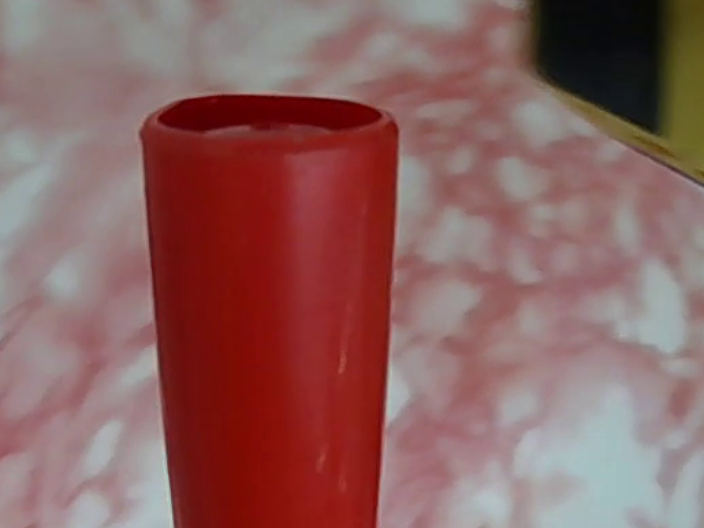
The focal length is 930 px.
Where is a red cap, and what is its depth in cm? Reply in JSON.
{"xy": [271, 196], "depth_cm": 5.2}
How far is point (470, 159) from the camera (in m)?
0.38
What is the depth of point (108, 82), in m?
0.31
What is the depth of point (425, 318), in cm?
34.1
